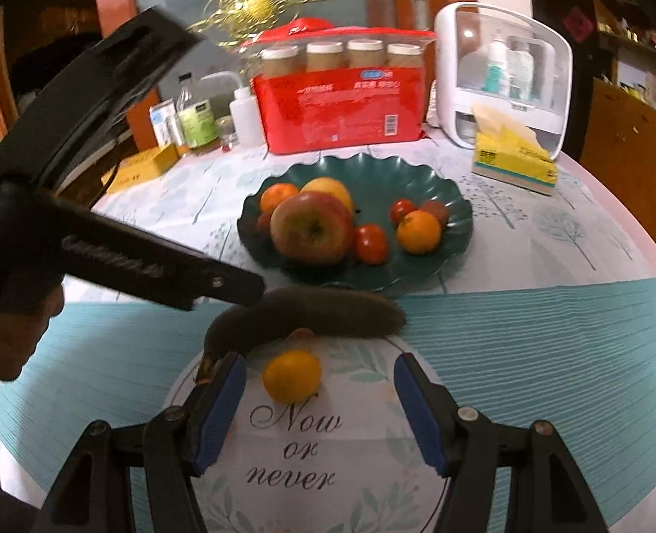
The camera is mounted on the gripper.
Is it point (x=313, y=362) or point (x=200, y=442) that's farther from the camera?
[A] point (x=200, y=442)
[B] point (x=313, y=362)
B
I want to know how far point (x=555, y=292) is from the camera.
[A] 8 inches
[B] 4 inches
A
Next, the distance between point (x=419, y=132) and point (x=313, y=362).
[A] 32 inches
[B] 18 inches
[C] 11 inches
B
